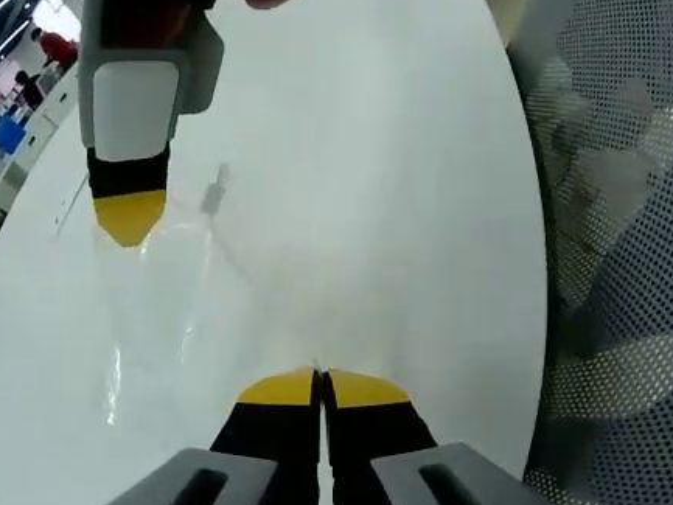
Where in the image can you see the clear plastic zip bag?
(176, 309)

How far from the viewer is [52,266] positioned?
343 millimetres

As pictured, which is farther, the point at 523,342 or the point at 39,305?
the point at 39,305

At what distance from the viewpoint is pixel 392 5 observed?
32.5cm

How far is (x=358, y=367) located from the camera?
0.173m

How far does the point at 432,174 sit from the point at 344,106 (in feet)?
0.363

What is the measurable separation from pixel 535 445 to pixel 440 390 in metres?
0.067

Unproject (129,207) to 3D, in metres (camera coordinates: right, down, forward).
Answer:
(-0.070, -0.014, 0.096)

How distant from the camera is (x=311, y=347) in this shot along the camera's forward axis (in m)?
0.186

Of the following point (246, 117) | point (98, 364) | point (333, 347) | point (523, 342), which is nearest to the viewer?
point (523, 342)

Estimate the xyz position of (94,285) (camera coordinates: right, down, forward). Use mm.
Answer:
(-260, 43, 285)

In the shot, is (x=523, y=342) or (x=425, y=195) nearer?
(x=523, y=342)

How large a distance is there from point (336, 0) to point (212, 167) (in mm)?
323

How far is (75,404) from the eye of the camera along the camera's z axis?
0.740 ft

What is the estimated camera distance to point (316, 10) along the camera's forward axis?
1.259ft

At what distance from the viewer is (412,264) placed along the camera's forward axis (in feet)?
0.611

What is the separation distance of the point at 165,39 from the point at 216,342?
19.3 cm

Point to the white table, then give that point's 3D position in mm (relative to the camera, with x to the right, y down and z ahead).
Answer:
(401, 156), at (46, -67, 221)

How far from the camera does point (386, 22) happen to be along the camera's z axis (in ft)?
1.011
